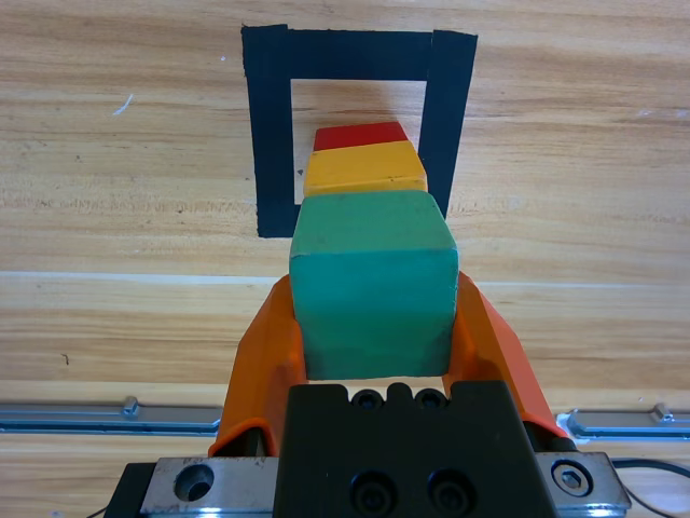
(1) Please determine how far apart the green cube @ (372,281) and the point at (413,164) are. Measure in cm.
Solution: It's about 5.6cm.
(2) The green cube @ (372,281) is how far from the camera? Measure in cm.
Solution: 10.7cm, roughly.
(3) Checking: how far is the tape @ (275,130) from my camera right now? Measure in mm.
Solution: 205mm from the camera.
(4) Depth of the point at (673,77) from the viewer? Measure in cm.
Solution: The depth is 19.3cm.
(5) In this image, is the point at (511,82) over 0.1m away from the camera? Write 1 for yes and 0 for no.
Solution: 1
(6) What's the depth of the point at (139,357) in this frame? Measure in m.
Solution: The depth is 0.283m.
